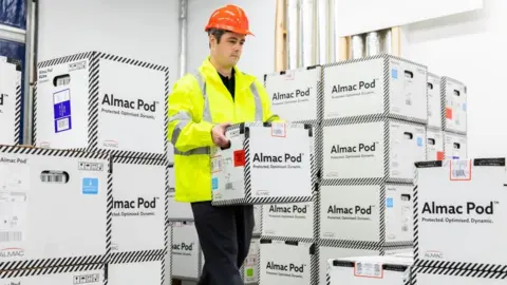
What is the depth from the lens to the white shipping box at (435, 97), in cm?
459.4
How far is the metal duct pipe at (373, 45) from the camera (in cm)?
602.3
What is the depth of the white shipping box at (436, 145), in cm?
455.1
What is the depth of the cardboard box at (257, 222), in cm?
596.1
